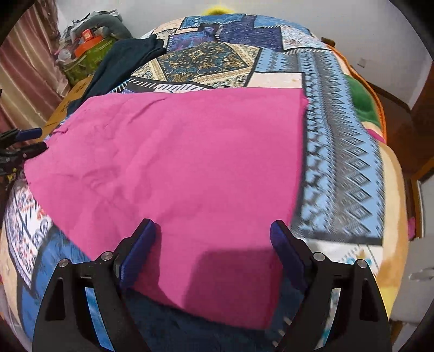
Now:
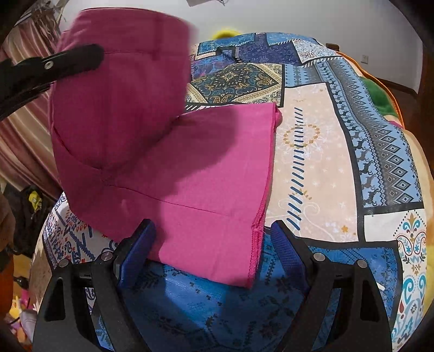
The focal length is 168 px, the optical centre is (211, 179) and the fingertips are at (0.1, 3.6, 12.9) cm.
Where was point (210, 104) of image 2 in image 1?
[168, 83]
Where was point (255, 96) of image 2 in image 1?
[217, 77]
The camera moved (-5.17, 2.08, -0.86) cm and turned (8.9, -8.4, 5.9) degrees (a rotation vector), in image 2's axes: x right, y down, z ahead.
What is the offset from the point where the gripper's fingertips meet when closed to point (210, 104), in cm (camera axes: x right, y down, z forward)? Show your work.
Match in image 1: (168, 83)
Lens distortion: too large to triangulate
Depth by eye ≈ 30.8 cm
Right of the camera ≈ -0.3 cm
Down from the camera ≈ -14.8 cm
Offset = (right, down, depth) − fingertips = (-0.3, -14.8, 30.8) − (0.1, 3.6, 12.9) = (-0.4, -18.4, 17.9) cm
Between the fingers? no
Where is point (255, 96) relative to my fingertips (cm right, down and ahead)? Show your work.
Match in image 1: (217, 77)
Lens distortion: too large to triangulate
Depth by eye ≈ 28.8 cm
Right of the camera ≈ 8.4 cm
Down from the camera ≈ -16.1 cm
Offset = (right, down, depth) − fingertips = (8.4, -16.1, 28.8) − (0.1, 3.6, 12.9) = (8.3, -19.7, 15.9) cm
Between the fingers? no
